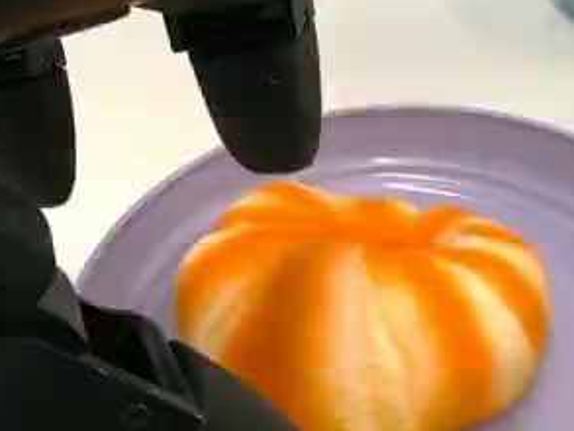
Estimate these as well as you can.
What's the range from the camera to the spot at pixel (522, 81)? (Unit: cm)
34.6 centimeters
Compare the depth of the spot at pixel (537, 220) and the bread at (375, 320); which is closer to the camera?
the bread at (375, 320)
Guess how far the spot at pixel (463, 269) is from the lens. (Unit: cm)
21.3 centimeters
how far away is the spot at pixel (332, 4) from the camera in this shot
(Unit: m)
0.409 meters
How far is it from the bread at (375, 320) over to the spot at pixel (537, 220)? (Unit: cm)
9.9 centimeters
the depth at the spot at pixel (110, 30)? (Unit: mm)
419 millimeters
